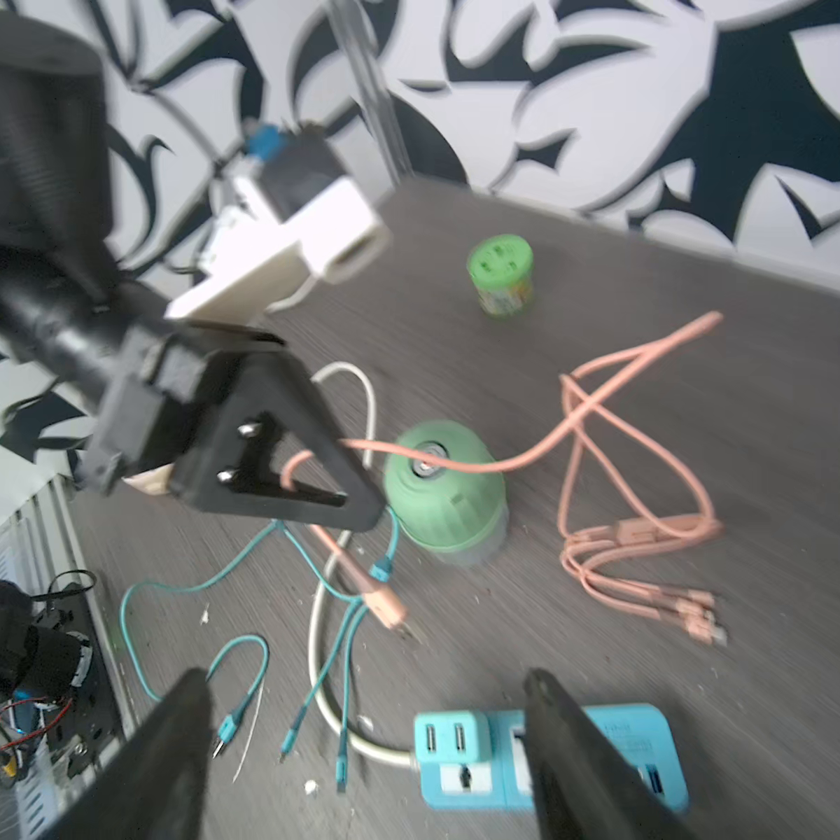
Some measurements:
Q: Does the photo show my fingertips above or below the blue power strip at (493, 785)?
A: above
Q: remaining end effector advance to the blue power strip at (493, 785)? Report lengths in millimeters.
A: 109 millimeters
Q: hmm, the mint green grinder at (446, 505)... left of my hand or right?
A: right
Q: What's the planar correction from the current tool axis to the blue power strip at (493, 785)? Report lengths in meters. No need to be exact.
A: 0.07 meters to the right / 0.24 meters down
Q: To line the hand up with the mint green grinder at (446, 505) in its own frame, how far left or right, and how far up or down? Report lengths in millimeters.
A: 39 millimeters to the right / 106 millimeters down
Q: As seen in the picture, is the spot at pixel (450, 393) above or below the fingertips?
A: above
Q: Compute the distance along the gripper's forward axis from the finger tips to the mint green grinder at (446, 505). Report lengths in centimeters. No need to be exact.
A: 21 centimeters
